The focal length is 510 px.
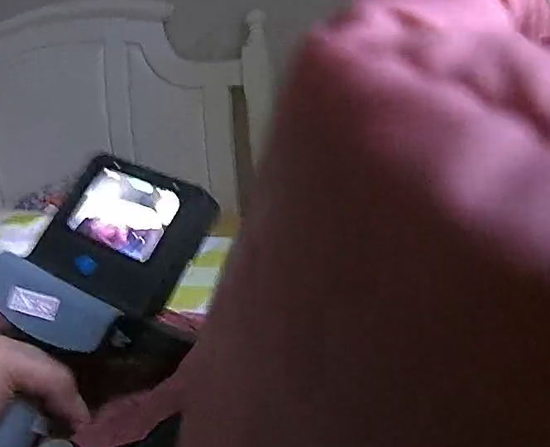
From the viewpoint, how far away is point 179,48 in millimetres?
1391

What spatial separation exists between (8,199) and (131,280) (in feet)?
5.629

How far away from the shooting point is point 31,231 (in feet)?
2.135

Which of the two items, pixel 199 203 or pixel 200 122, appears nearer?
pixel 199 203

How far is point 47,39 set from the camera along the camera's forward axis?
148.1cm

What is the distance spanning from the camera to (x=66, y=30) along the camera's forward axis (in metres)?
1.456

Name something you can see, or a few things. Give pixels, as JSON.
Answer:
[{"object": "pink coat", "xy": [534, 328]}]

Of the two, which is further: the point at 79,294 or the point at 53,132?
the point at 53,132

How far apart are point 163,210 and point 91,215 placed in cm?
3.7

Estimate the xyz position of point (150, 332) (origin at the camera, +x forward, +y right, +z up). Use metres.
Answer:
(0.223, -0.057, -0.049)

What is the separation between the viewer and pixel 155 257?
231mm

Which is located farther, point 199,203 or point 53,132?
point 53,132

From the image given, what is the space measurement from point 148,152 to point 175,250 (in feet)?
4.284

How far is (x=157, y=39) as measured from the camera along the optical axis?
54.80 inches

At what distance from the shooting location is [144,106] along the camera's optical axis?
1448mm

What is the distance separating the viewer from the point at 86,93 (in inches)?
58.55

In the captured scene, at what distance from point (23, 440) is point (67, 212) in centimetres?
11.2

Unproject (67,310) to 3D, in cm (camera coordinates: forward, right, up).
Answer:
(22.2, -9.8, -4.1)
